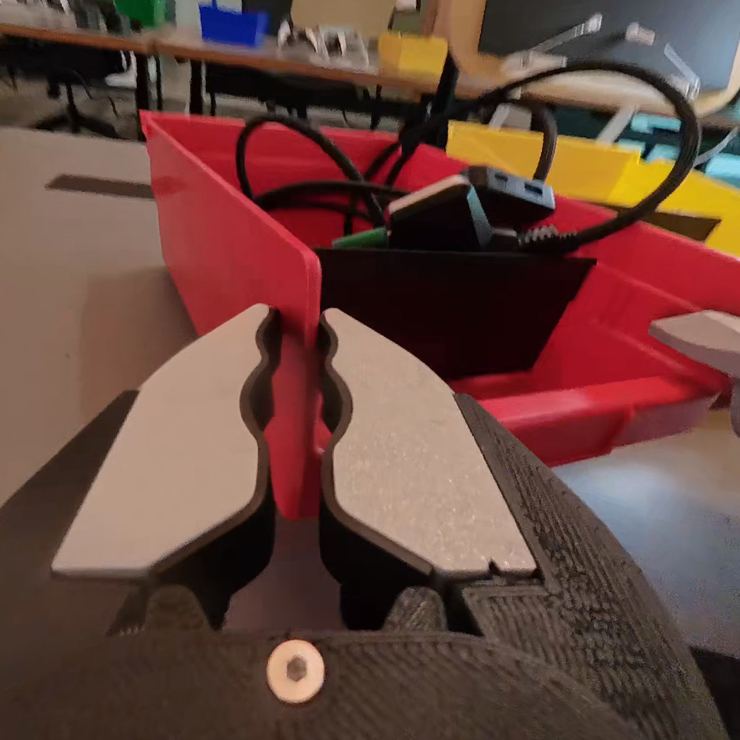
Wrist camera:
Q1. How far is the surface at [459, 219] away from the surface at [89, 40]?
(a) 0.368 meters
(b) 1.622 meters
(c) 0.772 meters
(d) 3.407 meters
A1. b

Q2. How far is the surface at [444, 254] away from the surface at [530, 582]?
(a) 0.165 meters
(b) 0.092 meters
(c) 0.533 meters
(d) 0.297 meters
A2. a

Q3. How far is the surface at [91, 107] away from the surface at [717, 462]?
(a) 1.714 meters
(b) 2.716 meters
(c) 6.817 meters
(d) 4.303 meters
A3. d

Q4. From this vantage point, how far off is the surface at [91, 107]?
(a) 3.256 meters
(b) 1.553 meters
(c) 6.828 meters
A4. a

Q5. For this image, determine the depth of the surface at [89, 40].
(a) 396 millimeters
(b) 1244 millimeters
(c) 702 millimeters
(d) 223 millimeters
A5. b

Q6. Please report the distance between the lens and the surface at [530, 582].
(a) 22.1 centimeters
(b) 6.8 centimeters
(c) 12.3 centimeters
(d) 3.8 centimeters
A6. b

